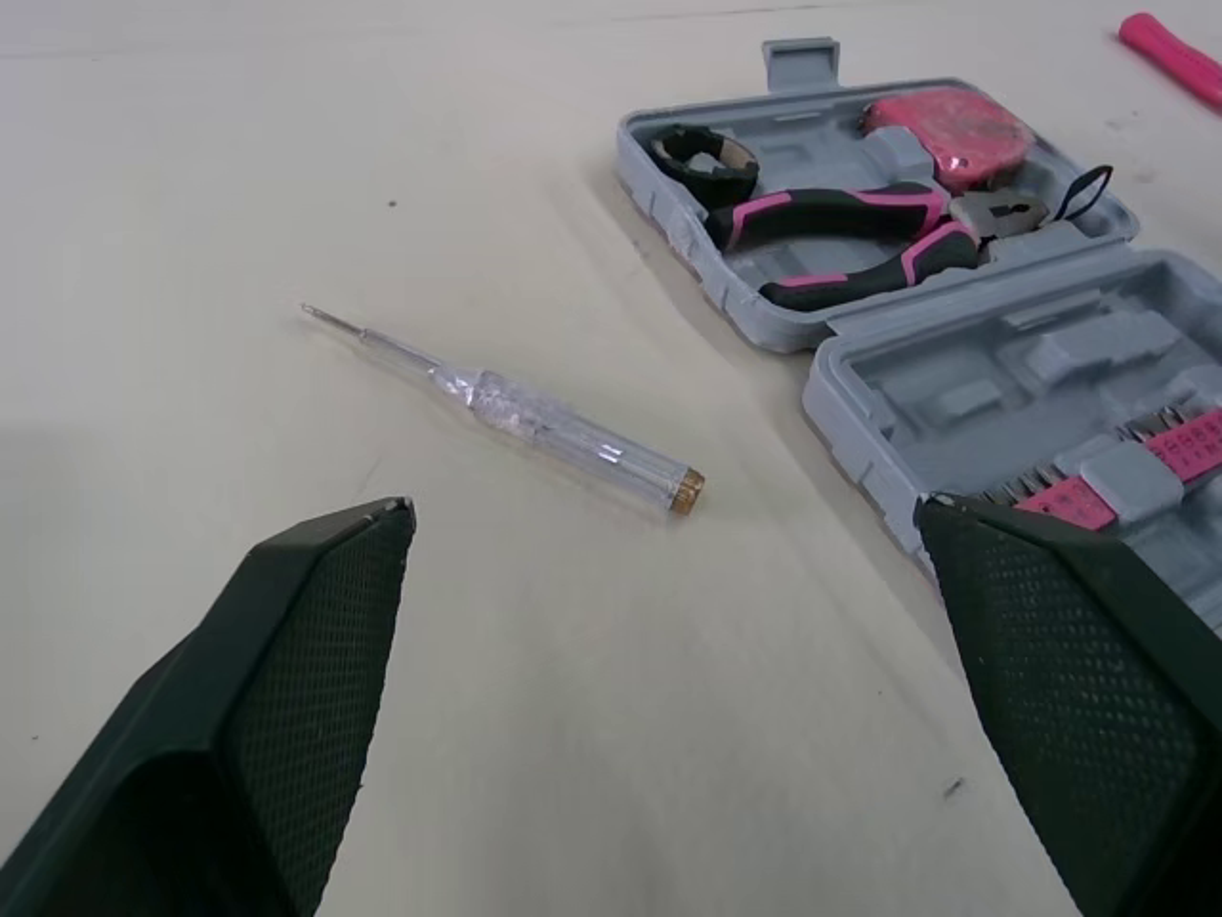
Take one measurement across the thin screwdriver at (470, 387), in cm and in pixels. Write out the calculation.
True size ≈ 13.3 cm
Endpoints: (302, 308), (698, 495)
Size in the image = √((698 - 302)² + (495 - 308)²) = 438 px
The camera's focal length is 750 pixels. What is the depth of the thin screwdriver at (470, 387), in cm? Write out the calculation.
Depth = focal length · true size / size in the image = 750 · 13.3 / 438 = 22.8 cm
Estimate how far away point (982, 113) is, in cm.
33.4
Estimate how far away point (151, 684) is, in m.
0.061
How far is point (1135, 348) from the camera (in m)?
0.261
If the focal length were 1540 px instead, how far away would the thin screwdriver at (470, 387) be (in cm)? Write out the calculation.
Depth = focal length · true size / size in the image = 1540 · 13.3 / 438 = 46.8 cm
